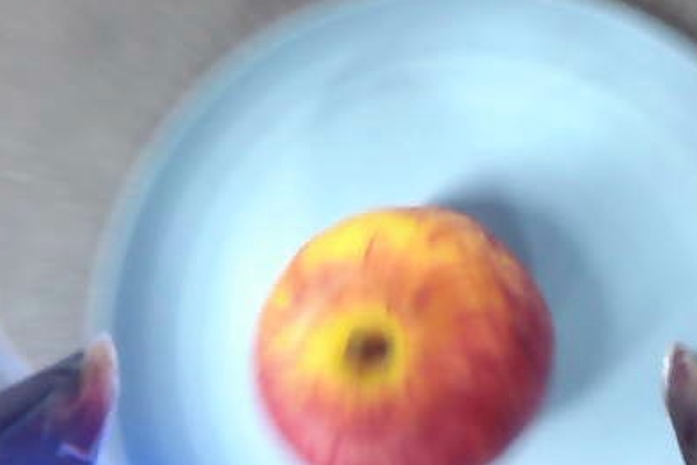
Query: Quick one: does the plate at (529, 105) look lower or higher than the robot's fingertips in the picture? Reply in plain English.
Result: The plate at (529, 105) is higher in the picture.
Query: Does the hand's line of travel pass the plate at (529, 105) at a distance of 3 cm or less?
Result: No.
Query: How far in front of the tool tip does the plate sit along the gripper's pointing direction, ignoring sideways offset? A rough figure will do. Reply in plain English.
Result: Roughly 11 cm ahead of the tips.
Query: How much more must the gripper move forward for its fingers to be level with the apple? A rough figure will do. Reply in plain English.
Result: 3 cm.
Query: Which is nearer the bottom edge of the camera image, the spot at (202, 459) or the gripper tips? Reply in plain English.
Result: The spot at (202, 459) is nearer the bottom of the camera image than the gripper tips.
